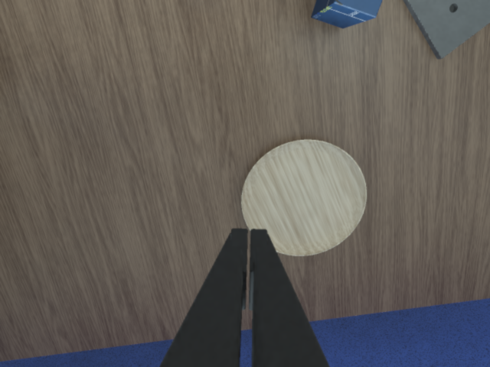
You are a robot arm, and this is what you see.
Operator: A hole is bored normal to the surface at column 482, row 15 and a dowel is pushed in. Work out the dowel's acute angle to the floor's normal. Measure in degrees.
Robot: 0
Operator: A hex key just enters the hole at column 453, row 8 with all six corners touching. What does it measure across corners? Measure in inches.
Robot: 0.3
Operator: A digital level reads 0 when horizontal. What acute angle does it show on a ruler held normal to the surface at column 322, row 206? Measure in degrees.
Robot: 90
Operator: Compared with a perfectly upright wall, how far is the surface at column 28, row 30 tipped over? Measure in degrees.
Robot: 90
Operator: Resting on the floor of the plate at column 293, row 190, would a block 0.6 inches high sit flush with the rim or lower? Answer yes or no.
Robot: No.
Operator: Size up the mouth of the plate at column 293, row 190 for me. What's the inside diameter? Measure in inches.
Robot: 5.7
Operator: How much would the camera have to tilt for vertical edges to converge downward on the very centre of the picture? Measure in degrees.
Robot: 19
